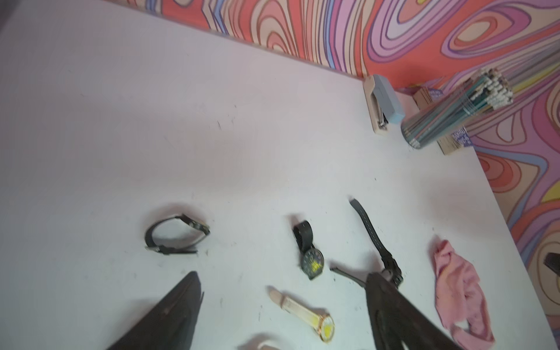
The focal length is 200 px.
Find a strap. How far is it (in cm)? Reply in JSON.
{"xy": [389, 263], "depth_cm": 33.7}
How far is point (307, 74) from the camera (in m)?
0.478
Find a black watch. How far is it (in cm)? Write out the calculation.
Pixel: (312, 257)
Opposite edges: (296, 225), (317, 276)
Apparent size = √((317 - 296)² + (276 - 225)²) = 55 px
Real size ≈ 8.2 cm
Distance = focal length · real size / apparent size = 200 · 8.2 / 55 = 29.8 cm
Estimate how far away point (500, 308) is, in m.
0.435
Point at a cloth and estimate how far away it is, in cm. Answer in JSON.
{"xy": [459, 295], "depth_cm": 38.0}
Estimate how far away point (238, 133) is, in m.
0.355
